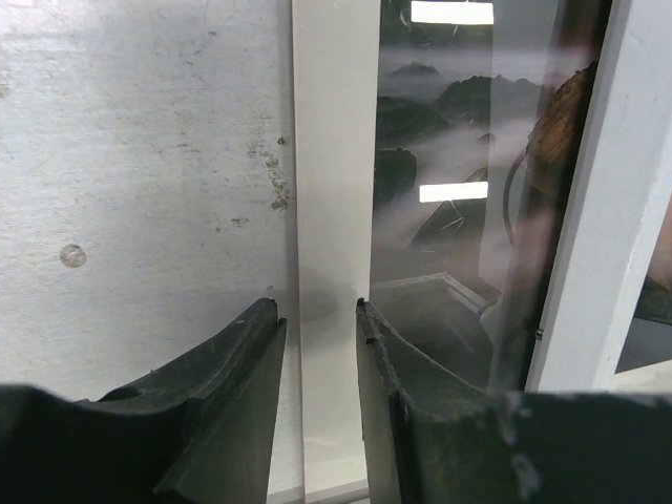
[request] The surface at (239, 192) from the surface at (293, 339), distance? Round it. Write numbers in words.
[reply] two inches
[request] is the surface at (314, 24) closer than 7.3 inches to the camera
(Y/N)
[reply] Y
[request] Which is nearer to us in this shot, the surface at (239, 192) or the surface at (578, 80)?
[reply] the surface at (239, 192)
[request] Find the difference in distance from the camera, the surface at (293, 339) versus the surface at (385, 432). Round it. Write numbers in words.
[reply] four inches
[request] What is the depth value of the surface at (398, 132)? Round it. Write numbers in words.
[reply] six inches
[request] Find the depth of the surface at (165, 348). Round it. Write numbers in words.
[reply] six inches
